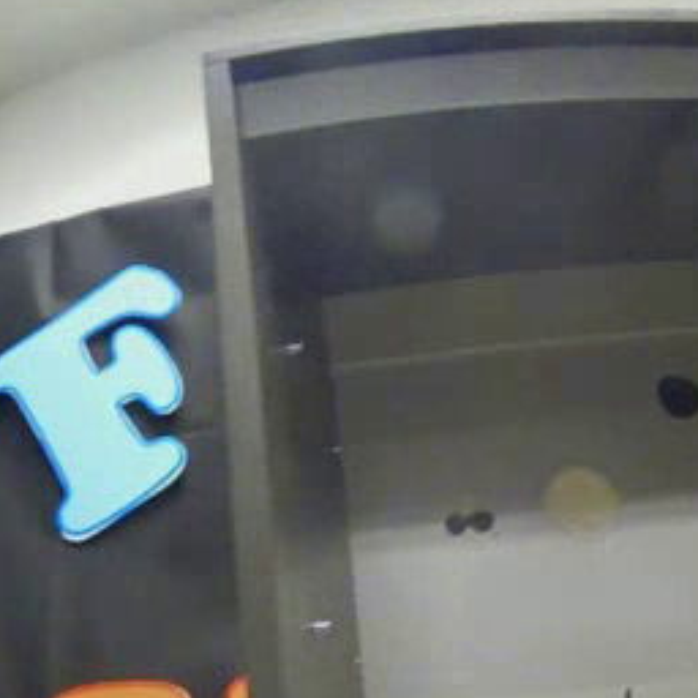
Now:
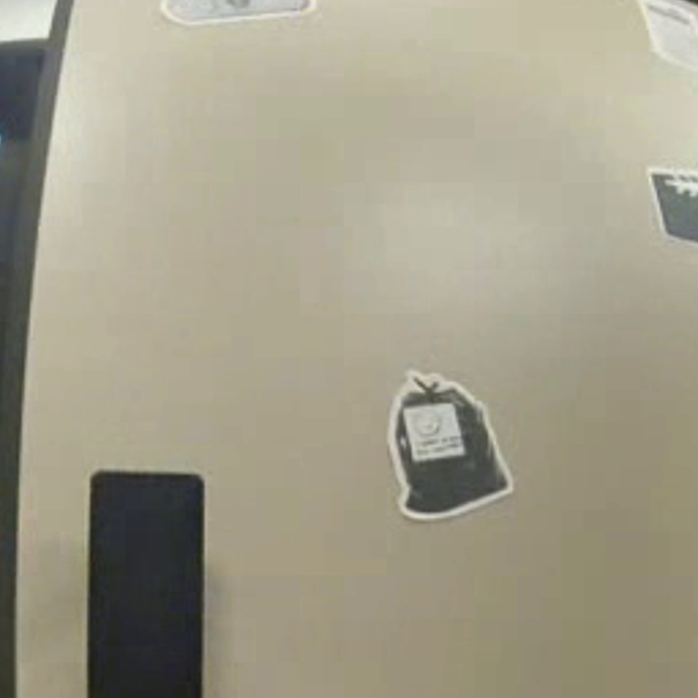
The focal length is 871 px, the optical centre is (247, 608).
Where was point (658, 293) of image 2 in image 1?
moved
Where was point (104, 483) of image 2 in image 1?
moved
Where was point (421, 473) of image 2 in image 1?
moved
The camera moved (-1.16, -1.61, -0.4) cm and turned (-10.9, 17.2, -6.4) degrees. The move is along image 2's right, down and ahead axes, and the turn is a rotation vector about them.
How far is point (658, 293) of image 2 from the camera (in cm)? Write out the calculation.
Same point in image 1: it moved, so can't triangulate
Depth: about 27.2 cm
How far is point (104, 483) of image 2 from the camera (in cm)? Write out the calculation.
Same point in image 1: it moved, so can't triangulate
Depth: about 24.7 cm
